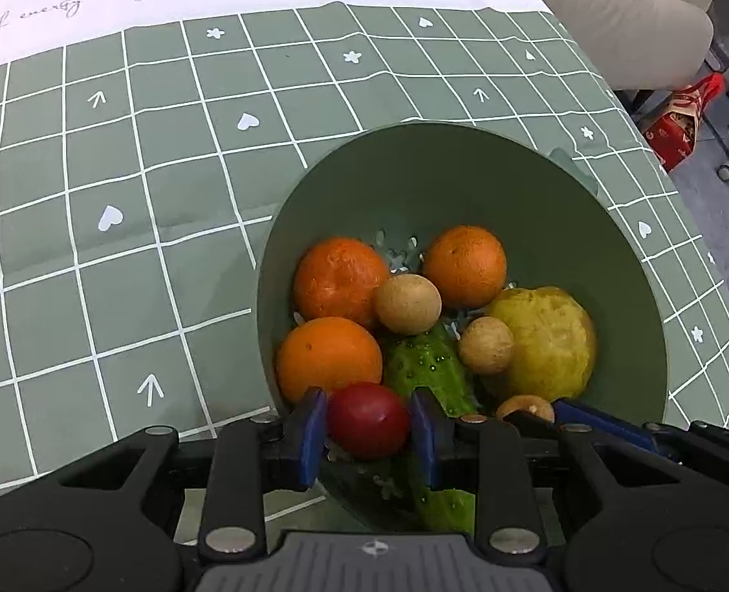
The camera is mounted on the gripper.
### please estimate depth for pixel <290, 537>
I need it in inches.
About 2.4 in

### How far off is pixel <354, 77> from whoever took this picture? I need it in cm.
About 32.5 cm

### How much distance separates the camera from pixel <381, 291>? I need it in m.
About 0.200 m

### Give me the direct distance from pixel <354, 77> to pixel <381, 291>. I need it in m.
About 0.201 m

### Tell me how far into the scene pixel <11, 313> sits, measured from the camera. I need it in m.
About 0.202 m

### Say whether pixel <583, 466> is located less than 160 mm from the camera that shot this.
Yes

